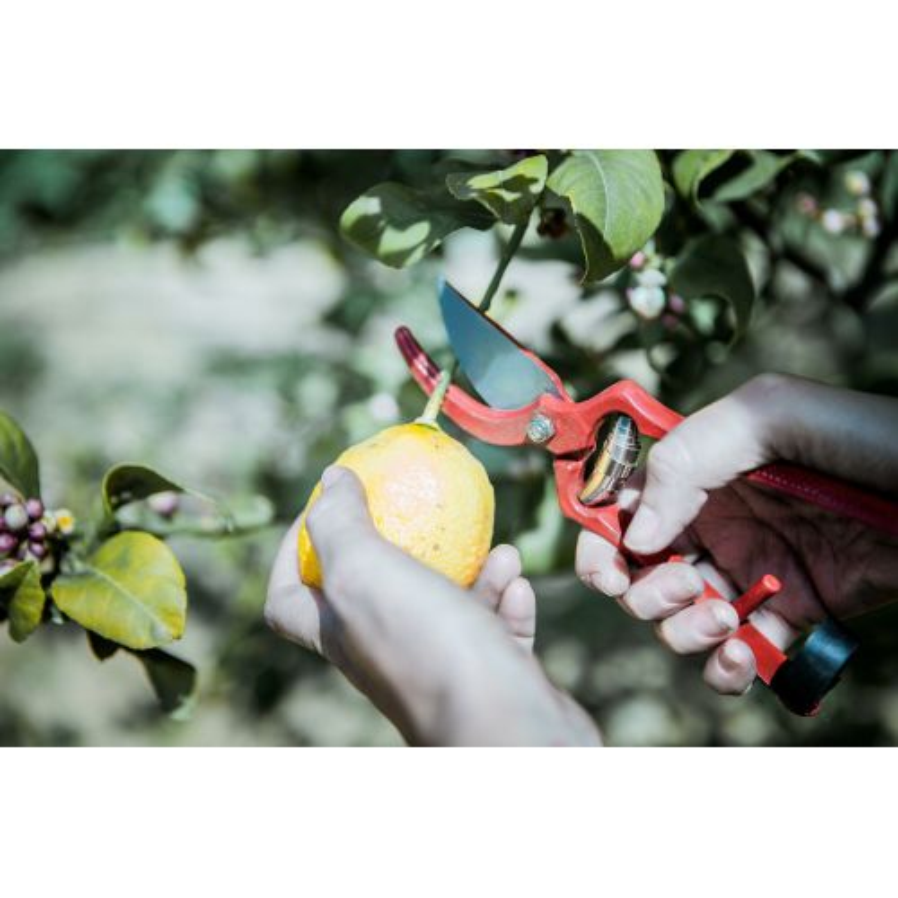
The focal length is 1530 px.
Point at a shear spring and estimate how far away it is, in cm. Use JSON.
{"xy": [613, 462], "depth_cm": 61.6}
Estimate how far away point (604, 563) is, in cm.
66.6
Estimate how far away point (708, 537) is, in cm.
70.0
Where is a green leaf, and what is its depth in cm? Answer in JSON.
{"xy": [406, 221], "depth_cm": 63.7}
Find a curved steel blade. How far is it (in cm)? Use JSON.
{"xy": [491, 354], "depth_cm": 64.5}
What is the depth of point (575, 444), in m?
0.640
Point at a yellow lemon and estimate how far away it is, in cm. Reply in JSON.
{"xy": [419, 500], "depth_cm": 58.0}
